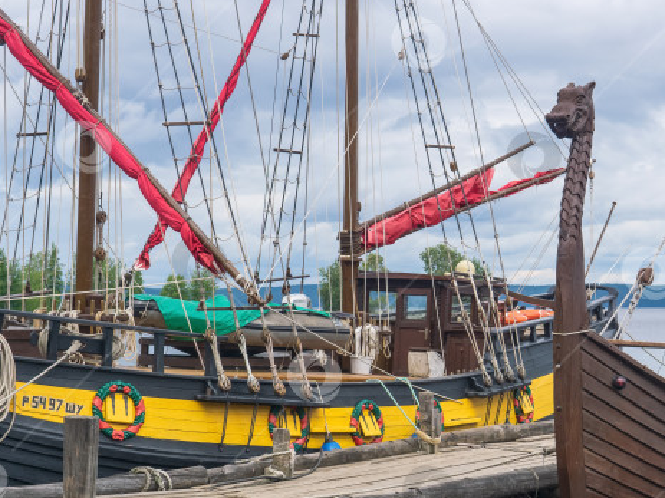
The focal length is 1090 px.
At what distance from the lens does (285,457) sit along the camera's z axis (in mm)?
11539

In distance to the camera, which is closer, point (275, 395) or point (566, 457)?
point (566, 457)

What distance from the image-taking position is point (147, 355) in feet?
52.1

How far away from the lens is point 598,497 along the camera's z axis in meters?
9.25

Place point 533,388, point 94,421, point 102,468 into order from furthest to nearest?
point 533,388 > point 102,468 > point 94,421

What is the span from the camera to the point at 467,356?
17.2 metres

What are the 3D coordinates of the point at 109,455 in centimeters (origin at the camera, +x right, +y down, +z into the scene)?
(-258, 240, 1274)

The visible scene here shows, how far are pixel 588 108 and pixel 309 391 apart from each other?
6133 mm

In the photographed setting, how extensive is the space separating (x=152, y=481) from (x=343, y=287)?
8.45 meters

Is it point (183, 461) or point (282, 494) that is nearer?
point (282, 494)

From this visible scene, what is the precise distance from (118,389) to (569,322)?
5.91 meters

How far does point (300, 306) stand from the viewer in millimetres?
18227

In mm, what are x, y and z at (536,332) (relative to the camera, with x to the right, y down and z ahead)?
(4013, 1638, 21240)

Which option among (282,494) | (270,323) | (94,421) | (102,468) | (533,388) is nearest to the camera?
(94,421)

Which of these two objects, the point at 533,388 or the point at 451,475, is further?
the point at 533,388

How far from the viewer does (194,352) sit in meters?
16.0

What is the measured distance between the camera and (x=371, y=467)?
41.5 ft

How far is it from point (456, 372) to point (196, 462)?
5.45m

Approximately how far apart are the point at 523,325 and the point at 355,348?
12.5ft

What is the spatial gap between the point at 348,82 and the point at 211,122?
18.0 feet

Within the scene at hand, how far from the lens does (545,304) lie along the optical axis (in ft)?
64.0

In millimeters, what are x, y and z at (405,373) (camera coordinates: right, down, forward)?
(1160, 1980, 17182)

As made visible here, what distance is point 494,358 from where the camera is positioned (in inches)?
663
